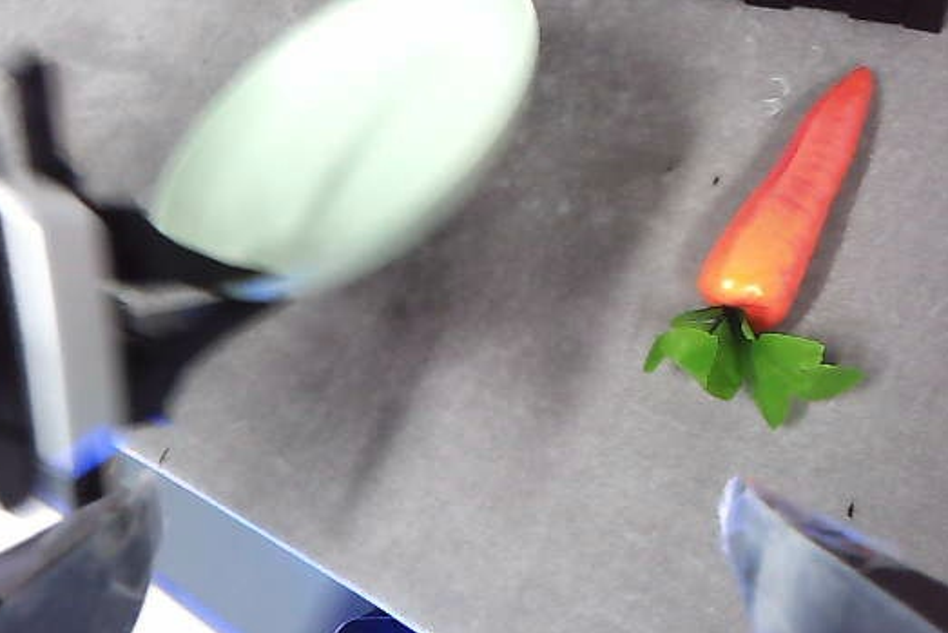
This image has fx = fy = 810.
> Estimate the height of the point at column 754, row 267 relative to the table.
Relative to the table, the height of the point at column 754, row 267 is 1.4 inches.
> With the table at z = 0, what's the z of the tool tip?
To bring its tips level with the table, the hand must descend 9.5 inches.
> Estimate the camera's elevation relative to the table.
The lens's height over the table is 14.4 inches.
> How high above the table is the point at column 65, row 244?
The point at column 65, row 244 is 7.9 inches above the table.
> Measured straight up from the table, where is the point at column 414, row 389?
The point at column 414, row 389 is 0.0 inches above the table.
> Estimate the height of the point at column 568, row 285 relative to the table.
Relative to the table, the height of the point at column 568, row 285 is 0.0 inches.
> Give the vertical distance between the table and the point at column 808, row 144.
The point at column 808, row 144 is 0.9 inches above the table.
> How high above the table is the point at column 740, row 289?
The point at column 740, row 289 is 1.4 inches above the table.
